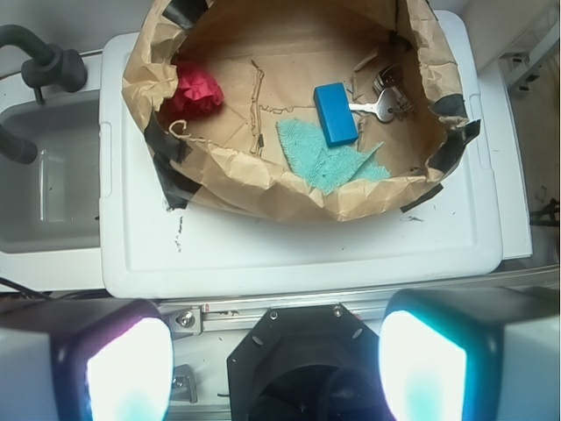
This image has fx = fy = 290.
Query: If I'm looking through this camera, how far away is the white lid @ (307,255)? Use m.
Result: I'd say 0.288m.
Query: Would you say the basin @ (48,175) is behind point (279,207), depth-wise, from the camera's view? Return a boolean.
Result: true
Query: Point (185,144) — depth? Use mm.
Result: Around 174mm.
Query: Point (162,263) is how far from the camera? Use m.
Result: Maybe 0.294m.
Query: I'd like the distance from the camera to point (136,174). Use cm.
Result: 30.3cm or so.
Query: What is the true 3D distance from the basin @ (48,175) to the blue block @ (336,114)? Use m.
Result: About 0.325m apart.
